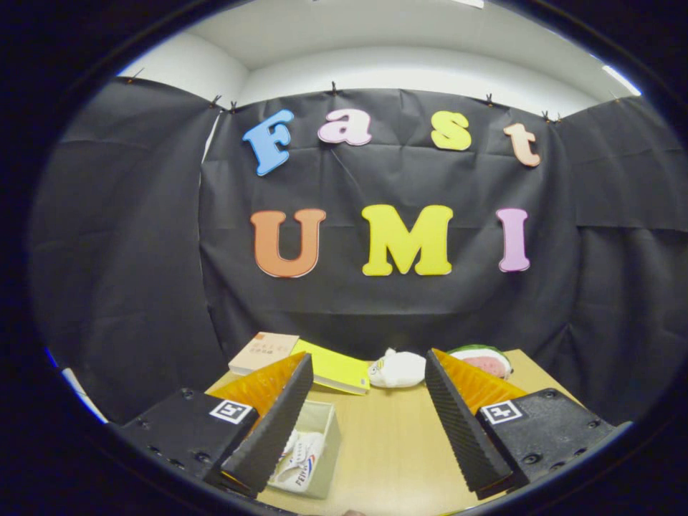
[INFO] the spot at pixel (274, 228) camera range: 90.7 cm.
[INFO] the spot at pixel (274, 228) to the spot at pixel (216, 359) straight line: 79.9 cm.
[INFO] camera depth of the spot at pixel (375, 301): 86.3 cm.
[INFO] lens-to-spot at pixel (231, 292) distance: 92.7 cm.
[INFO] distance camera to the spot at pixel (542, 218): 74.4 cm.
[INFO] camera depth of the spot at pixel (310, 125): 86.9 cm.
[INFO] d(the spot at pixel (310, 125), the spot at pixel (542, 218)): 116.7 cm.
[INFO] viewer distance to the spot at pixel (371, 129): 83.5 cm.
